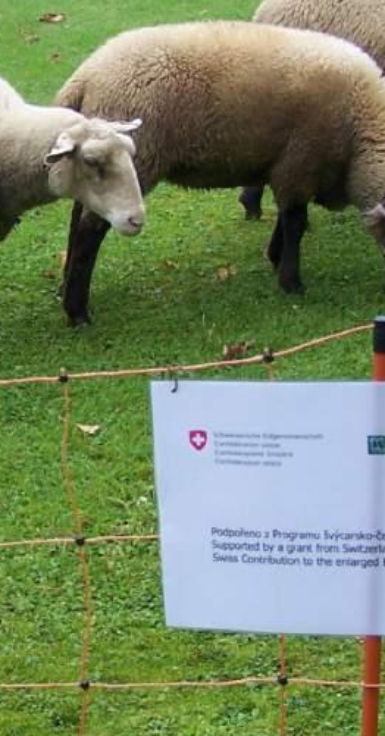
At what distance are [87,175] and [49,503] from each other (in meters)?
2.34

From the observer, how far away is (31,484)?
7125 millimetres

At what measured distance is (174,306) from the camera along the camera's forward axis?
31.1ft

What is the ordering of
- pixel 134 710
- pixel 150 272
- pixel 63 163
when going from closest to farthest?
1. pixel 134 710
2. pixel 63 163
3. pixel 150 272

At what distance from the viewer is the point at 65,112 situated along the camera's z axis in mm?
8672

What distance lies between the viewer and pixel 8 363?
8695 millimetres

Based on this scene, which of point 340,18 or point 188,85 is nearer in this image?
point 188,85

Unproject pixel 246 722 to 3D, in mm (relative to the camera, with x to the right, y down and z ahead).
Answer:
(188, 1239, 5234)

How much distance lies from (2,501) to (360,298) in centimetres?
330

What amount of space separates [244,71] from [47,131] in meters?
1.42

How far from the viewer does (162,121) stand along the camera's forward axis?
9.05 meters

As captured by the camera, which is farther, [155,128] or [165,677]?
[155,128]

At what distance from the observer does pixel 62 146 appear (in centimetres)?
824

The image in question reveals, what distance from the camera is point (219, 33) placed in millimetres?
9394

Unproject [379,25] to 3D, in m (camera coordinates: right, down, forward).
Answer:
(1.33, -2.43, 10.61)

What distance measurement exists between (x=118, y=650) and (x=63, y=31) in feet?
43.7

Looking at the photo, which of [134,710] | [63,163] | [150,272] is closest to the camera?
[134,710]

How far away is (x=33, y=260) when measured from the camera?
10569 millimetres

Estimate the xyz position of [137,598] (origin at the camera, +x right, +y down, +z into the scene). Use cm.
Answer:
(-22, 93, 606)

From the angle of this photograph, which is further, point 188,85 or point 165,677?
point 188,85

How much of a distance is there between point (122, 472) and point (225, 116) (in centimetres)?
290

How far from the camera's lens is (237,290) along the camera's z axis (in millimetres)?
9731

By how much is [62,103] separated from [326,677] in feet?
16.5
